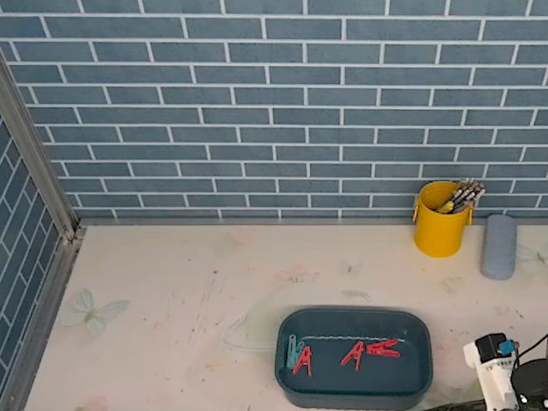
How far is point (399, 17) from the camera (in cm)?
93.7
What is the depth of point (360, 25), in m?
0.94
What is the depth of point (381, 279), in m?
1.13
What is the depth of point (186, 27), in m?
0.95
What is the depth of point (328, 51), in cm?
98.5
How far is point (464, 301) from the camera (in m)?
1.11
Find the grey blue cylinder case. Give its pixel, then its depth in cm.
(500, 233), 119.1 cm
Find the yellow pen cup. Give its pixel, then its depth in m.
(439, 235), 1.166 m
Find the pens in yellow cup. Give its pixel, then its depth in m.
(468, 194), 1.047 m
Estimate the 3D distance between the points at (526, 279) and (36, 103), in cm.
93.1
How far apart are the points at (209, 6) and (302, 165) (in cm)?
33.4
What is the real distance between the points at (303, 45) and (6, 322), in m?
0.69
